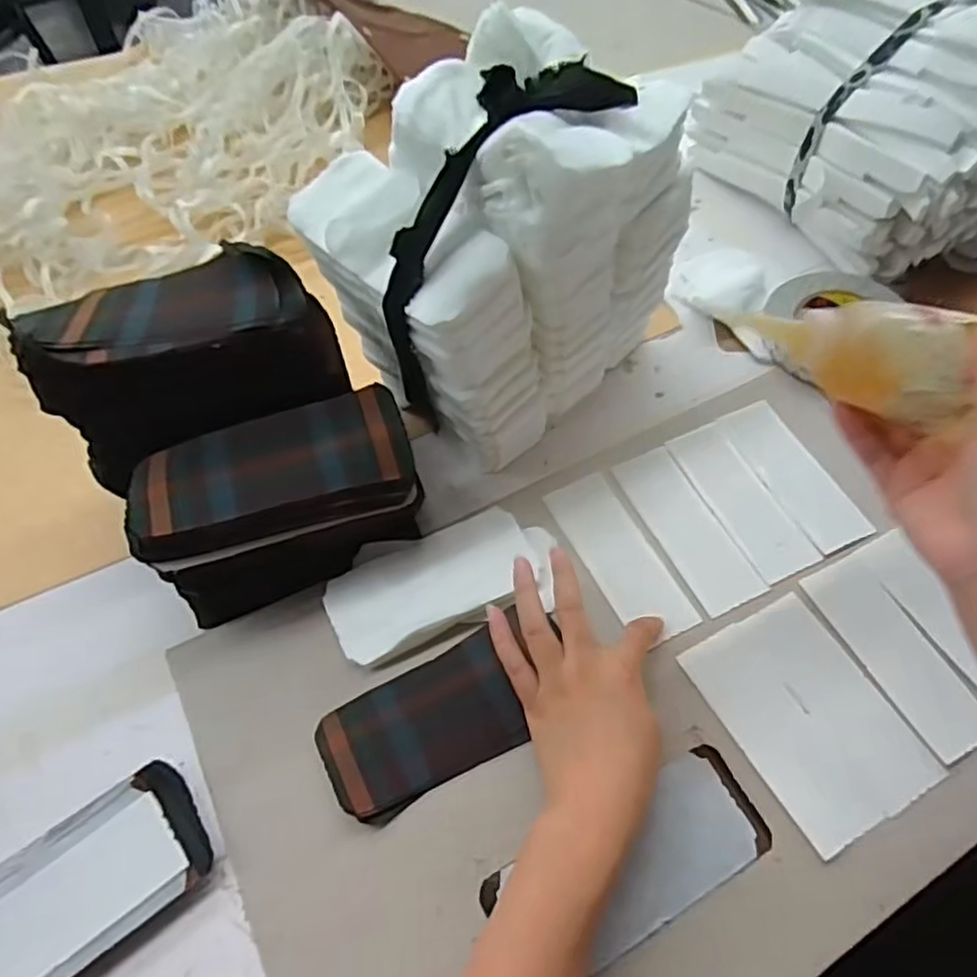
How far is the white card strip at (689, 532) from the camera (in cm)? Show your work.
Edges: (635, 457), (740, 604)
Real span ≈ 14.0 cm
Apparent span = √((740 - 635)² + (604 - 457)²) = 181 px
Focal length ≈ 680 px
Depth = focal length · real span / apparent span = 680 · 14.0 / 181 = 52.6 cm
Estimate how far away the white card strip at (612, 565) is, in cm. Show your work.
Edges: (568, 485), (672, 636)
Real span ≈ 13.7 cm
Apparent span = √((672 - 568)² + (636 - 485)²) = 183 px
Depth = focal length · real span / apparent span = 680 · 13.7 / 183 = 50.9 cm
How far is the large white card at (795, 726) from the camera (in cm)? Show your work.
Edges: (742, 620), (889, 818)
Real span ≈ 16.3 cm
Apparent span = √((889 - 742)² + (818 - 620)²) = 247 px
Depth = focal length · real span / apparent span = 680 · 16.3 / 247 = 44.9 cm
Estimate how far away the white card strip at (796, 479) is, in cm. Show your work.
Edges: (736, 411), (852, 545)
Real span ≈ 14.4 cm
Apparent span = √((852 - 736)² + (545 - 411)²) = 177 px
Depth = focal length · real span / apparent span = 680 · 14.4 / 177 = 55.3 cm
